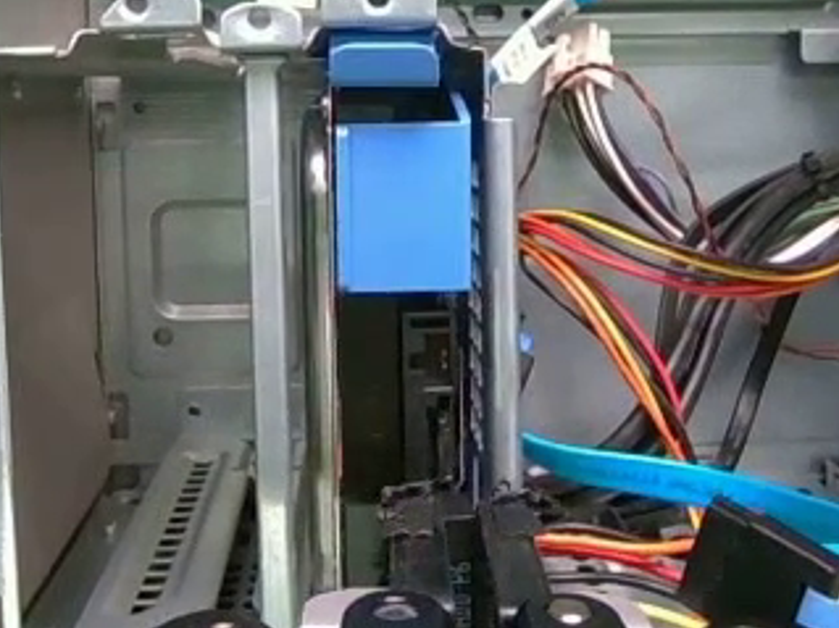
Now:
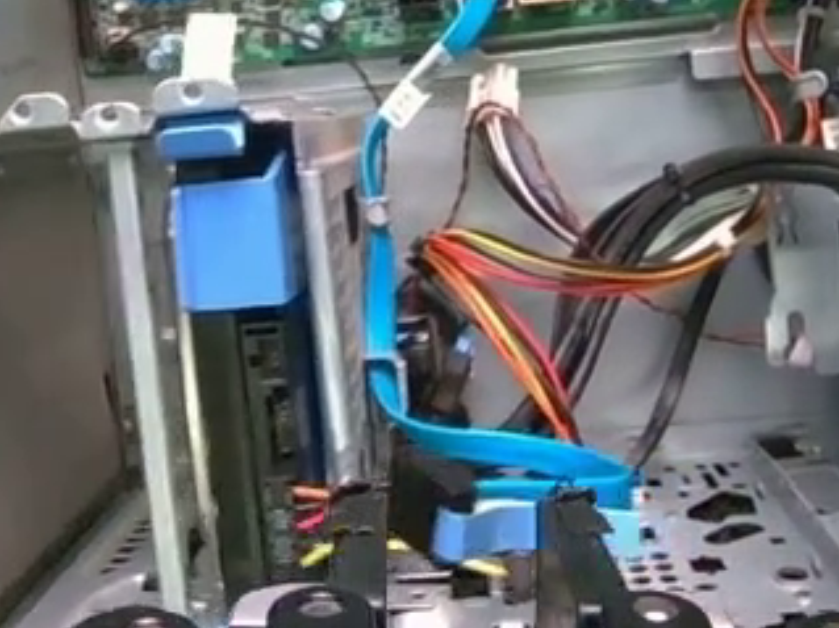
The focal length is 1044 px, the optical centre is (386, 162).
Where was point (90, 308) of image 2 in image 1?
[85, 274]
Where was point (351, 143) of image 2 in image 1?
hidden
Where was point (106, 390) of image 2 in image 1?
[98, 373]
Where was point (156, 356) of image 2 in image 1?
[285, 344]
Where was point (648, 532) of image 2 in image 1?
hidden
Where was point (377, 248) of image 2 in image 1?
hidden
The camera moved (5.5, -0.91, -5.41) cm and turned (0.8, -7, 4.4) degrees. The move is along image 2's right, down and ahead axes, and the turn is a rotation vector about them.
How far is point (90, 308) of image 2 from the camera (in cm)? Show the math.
In image 1: (85, 274)
Lens distortion: small
Without the rotation = (85, 274) rotated by (-0.8, 7, -4.4) degrees = (228, 303)
Disparity in x = 228 - 90 = 138 px
Pixels from centre = 228 - 386 = -158 px
Depth = (focal length · move right - pixels from centre · move ahead) / disparity = (1044 · 5.5 - (-158) · (-5.41)) / 138 = (5742 - 854.78) / 138 = 4887.22 / 138 = 35.4 cm
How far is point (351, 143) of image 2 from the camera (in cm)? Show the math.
In image 1: hidden, so can't triangulate
Estimated depth ≈ 30.0 cm
